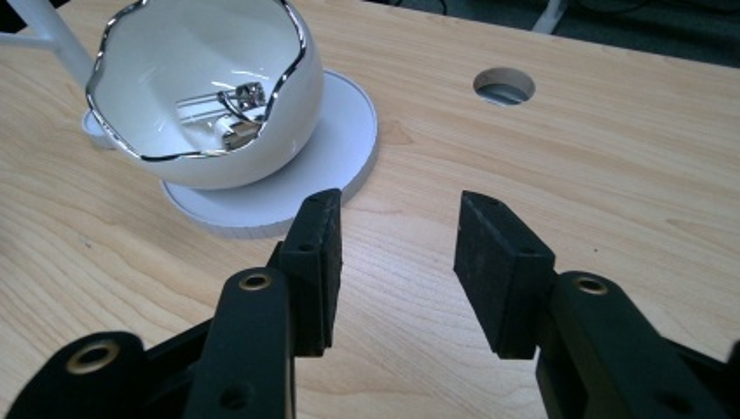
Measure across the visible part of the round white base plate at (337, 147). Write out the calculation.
Real size ≈ 15.0 cm
Edge pixels: (204, 226), (374, 110)
Size in the image = √((374 - 204)² + (226 - 110)²) = 206 px
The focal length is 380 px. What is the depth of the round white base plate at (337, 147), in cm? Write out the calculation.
Depth = focal length · real size / size in the image = 380 · 15.0 / 206 = 27.7 cm
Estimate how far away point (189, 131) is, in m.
0.275
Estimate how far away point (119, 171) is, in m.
0.303
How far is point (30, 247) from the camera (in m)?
0.269
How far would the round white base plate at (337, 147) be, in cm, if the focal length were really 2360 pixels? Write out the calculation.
Depth = focal length · real size / size in the image = 2360 · 15.0 / 206 = 171.8 cm
